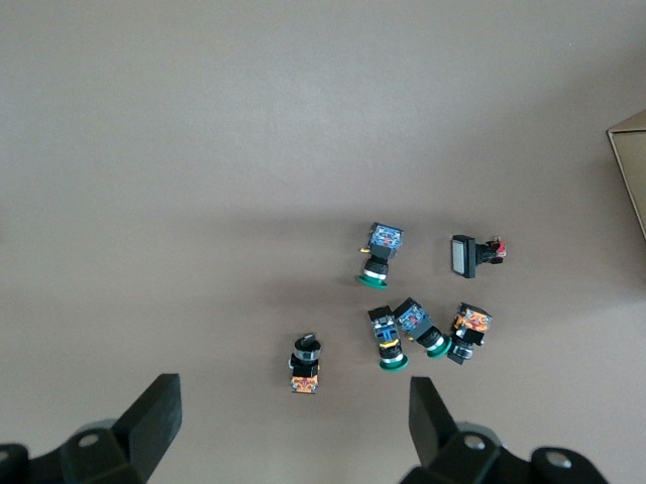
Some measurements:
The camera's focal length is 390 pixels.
The z-distance from the camera to the spot at 579,206 is 49.7cm.
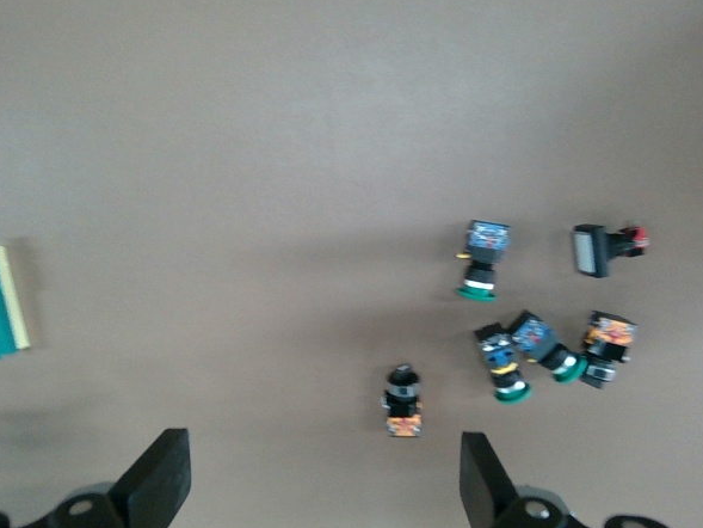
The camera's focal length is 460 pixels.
The z-distance from the camera to the spot at 414,319 is 49.5cm.
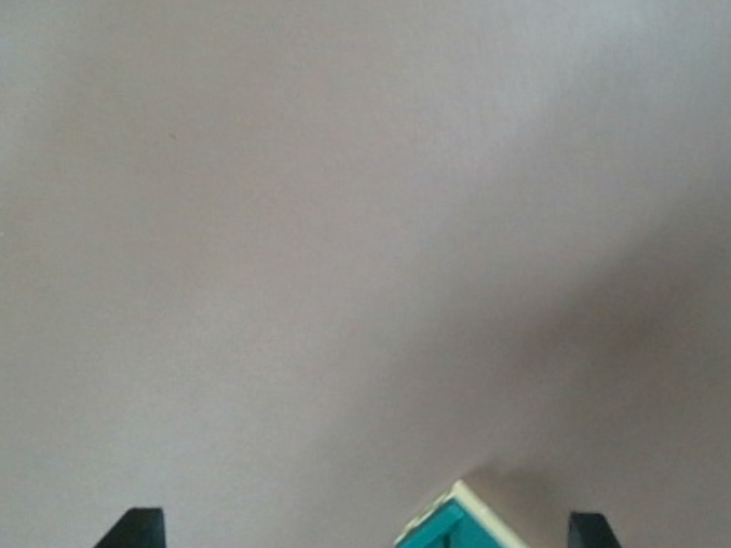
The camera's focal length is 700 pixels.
The z-distance from the camera to the spot at 590,358 is 32.2cm.
